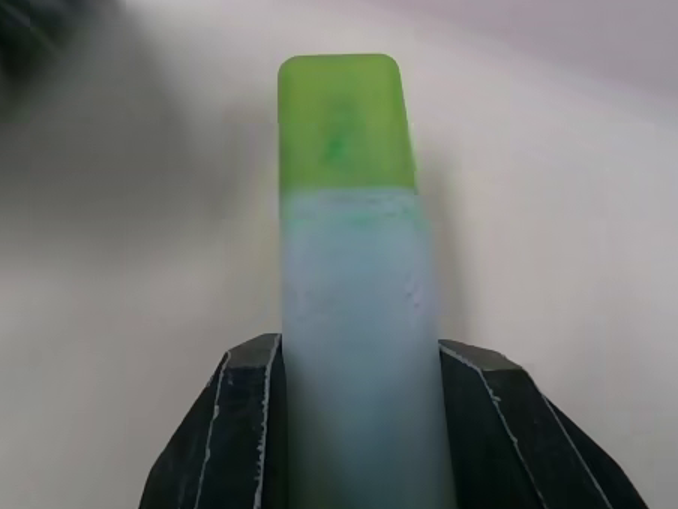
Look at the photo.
In this picture, how far from the camera is the highlighter at pixel (353, 338)? Report lengths in inches. Round it. Number only.
3

Now determine: the surface at (408, 141) or the surface at (402, 292), which is farther from the camera?
surface at (408, 141)

What is the direct line distance between the highlighter at pixel (353, 338) and the surface at (452, 472)? Report lengths in inches. Round it. Number only.
1

Compare the depth of the surface at (345, 176) and the surface at (458, 424); which is closer to the camera?
surface at (458, 424)

Next, the distance between the surface at (408, 141) and the surface at (350, 222). Report lengths in inches. Round it. Number only.
1

What's the camera depth reading for the surface at (320, 422)? Report lengths in inches. Round it. Number only.
3

The surface at (350, 222): more than 9 inches from the lens or not?
no

